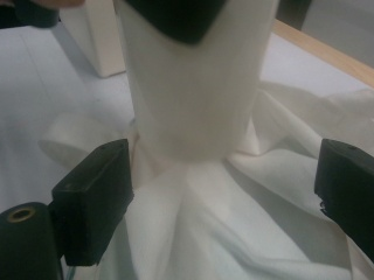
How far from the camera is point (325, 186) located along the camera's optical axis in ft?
0.291

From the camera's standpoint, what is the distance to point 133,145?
0.651 ft

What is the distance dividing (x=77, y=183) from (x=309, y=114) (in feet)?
0.675

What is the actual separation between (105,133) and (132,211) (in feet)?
0.178

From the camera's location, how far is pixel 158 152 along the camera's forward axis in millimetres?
189

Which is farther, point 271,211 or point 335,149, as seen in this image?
point 271,211

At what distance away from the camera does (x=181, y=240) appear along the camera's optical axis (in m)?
0.191

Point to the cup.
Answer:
(193,88)

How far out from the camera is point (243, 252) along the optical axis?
0.185m

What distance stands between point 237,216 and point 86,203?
17.0cm

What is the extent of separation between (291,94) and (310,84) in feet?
0.533

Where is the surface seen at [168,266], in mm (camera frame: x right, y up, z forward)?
(-13, -93, 187)

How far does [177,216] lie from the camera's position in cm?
19.8

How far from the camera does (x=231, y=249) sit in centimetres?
18.5

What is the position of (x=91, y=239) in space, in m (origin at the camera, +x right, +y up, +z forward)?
(-0.025, -0.026, 0.067)

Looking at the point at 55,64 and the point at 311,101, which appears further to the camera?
the point at 55,64

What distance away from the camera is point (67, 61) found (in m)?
0.367

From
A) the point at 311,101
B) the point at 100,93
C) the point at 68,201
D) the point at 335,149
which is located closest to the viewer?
the point at 68,201
